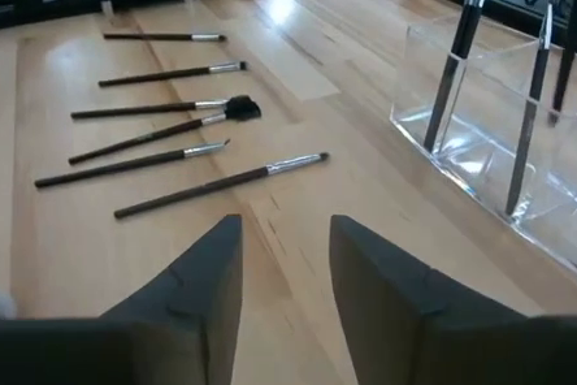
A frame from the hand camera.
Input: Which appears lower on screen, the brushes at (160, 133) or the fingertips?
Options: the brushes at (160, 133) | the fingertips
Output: the fingertips
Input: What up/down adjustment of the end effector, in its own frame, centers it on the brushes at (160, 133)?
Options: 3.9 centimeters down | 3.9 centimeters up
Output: 3.9 centimeters down
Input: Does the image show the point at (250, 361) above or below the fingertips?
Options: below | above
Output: below
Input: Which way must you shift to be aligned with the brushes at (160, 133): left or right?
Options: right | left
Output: left
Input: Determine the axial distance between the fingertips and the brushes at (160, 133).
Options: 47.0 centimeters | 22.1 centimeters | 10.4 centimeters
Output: 22.1 centimeters
